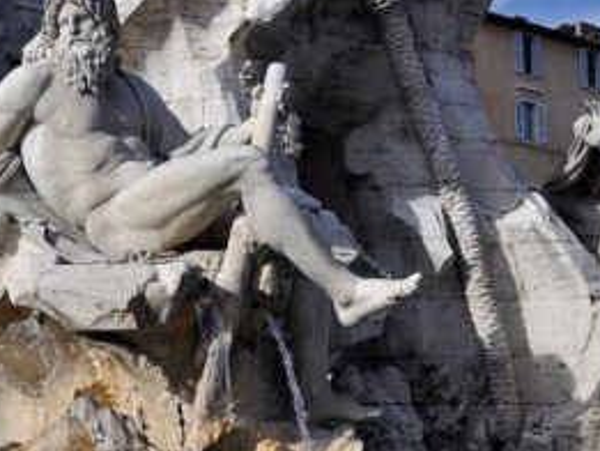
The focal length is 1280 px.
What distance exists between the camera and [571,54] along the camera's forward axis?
34.3 meters

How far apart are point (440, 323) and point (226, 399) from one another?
2659mm

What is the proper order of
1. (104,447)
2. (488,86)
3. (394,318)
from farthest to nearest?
(488,86) > (394,318) > (104,447)

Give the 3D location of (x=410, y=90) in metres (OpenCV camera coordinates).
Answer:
(0.72, -0.88, 8.52)

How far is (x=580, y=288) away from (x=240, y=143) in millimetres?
2775

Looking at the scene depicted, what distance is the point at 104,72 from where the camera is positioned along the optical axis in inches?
252

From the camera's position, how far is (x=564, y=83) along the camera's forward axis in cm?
3401

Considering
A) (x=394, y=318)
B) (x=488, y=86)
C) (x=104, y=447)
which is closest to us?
(x=104, y=447)

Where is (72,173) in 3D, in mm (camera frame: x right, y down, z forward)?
(-1133, -258, 6322)

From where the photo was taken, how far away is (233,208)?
610cm

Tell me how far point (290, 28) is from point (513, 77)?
1006 inches

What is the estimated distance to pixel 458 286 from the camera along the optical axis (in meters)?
8.30

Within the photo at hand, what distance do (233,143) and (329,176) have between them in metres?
2.34

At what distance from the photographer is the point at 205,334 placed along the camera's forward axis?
585cm

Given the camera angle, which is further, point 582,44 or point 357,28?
point 582,44

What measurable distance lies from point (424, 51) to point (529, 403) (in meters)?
2.52

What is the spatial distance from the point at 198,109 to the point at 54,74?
142 cm

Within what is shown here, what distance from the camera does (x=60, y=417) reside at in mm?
6036

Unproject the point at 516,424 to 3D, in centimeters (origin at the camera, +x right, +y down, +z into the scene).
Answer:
(134, 124, 805)

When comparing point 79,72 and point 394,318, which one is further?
point 394,318

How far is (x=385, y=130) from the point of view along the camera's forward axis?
8566 mm

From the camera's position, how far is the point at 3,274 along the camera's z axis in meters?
6.10

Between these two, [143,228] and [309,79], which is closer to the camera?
[143,228]
